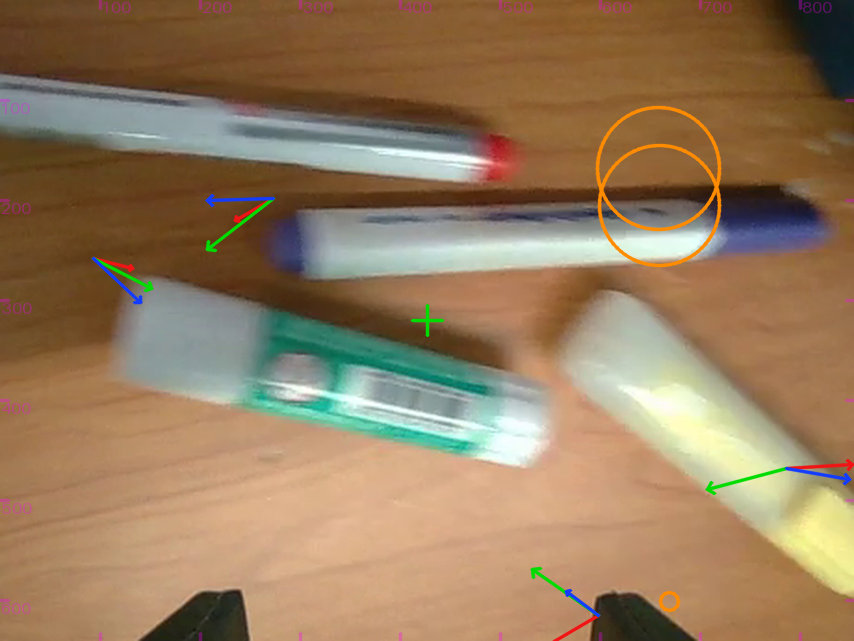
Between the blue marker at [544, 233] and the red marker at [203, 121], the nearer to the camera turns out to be the red marker.
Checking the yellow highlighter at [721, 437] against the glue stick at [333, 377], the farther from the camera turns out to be the yellow highlighter.
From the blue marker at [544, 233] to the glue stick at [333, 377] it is 5 cm.
